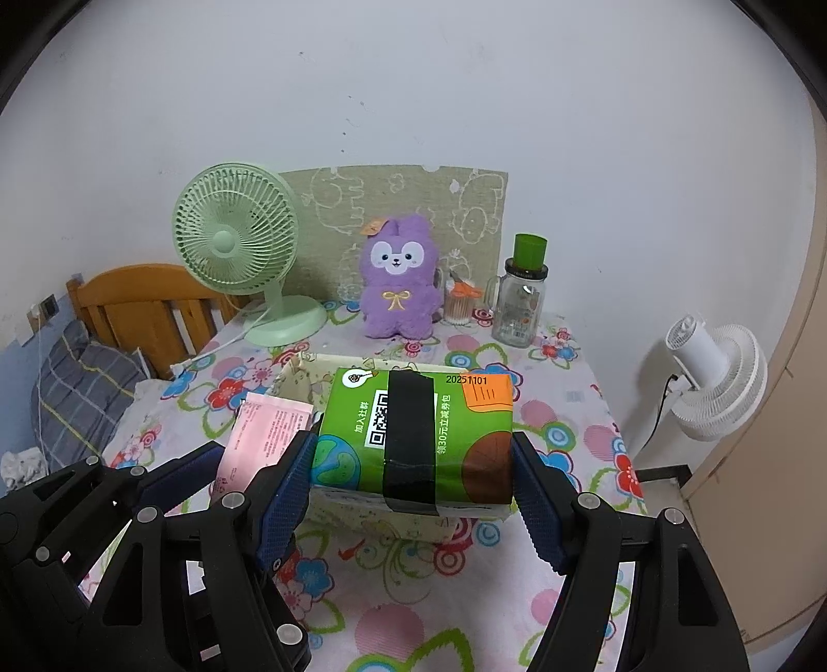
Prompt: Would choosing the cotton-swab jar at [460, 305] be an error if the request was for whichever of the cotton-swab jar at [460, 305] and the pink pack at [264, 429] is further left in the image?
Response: yes

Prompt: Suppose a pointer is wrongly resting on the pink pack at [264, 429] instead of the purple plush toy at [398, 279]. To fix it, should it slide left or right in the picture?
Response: right

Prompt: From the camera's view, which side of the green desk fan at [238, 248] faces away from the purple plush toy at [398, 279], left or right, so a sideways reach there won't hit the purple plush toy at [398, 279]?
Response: left

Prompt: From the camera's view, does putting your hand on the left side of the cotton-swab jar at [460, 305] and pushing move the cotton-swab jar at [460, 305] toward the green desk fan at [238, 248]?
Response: no

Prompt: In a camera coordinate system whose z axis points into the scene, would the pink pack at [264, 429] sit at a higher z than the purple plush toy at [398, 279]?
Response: no

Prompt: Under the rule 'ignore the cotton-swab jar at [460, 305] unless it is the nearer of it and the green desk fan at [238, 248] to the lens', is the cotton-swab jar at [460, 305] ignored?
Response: yes

